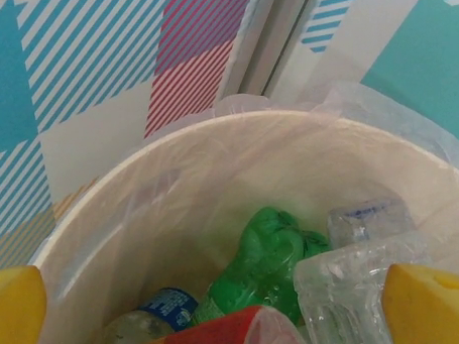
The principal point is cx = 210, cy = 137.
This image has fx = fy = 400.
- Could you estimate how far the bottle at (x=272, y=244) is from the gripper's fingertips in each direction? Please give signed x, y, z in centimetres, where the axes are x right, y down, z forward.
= [3.9, 3.2, 15.6]
